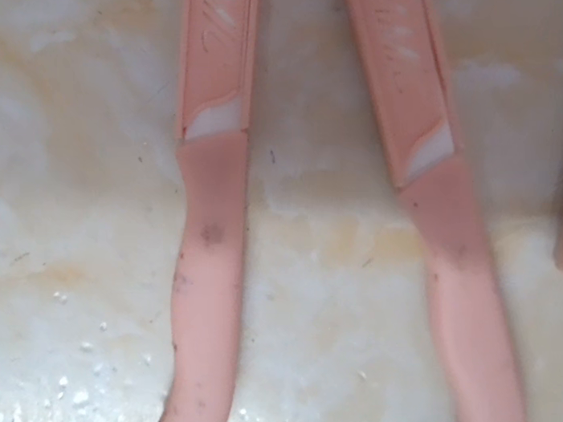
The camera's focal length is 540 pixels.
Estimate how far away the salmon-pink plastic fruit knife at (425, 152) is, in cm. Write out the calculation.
Real span ≈ 2.1 cm
Opposite edges: (386, 162), (462, 143)
Span in the image = sqrt((462 - 386)^2 + (162 - 143)^2) = 78 px
Distance = focal length * real span / span in the image = 540 * 2.1 / 78 = 14.5 cm
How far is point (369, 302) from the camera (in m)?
0.152
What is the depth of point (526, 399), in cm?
15.3
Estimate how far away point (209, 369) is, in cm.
15.6
